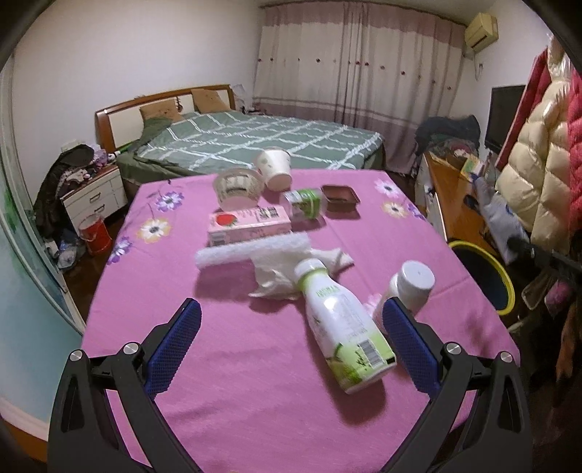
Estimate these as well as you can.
The range from the camera to point [197, 202] is 1.4 feet.
Seen from the camera, point [225, 414] lies at a depth of 0.5 feet.
The z-distance from the camera to point [303, 128] is 6.3 feet.
